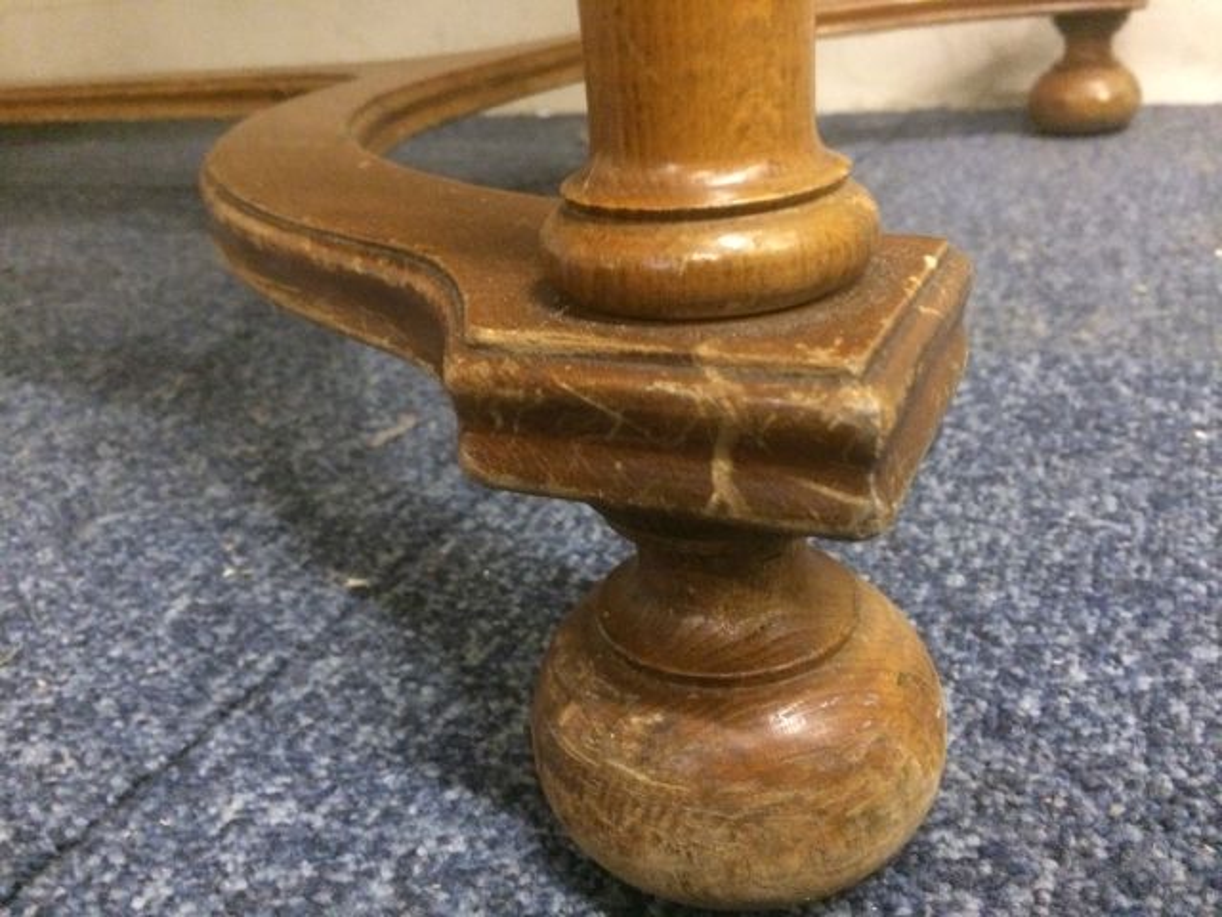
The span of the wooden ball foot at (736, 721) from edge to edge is 0.075 m.
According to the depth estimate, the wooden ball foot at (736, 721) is 0.346 m from the camera.
